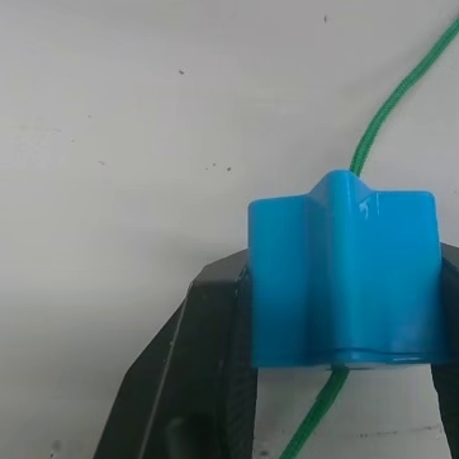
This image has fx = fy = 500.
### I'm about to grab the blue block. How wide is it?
0.032 meters

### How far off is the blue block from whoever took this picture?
Somewhere near 0.076 meters.

